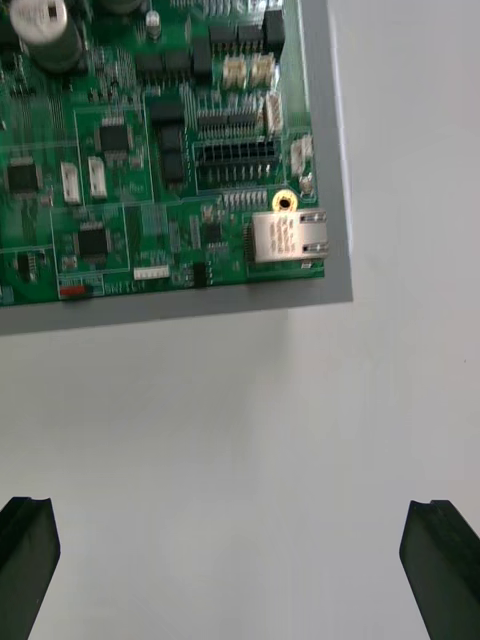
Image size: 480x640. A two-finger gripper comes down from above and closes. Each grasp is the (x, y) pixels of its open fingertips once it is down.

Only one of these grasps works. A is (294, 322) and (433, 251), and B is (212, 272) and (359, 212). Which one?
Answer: B

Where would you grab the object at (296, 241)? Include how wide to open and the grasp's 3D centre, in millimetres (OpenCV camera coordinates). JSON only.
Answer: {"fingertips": [[281, 185], [286, 293]], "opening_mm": 39, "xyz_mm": [18, -29, 141]}

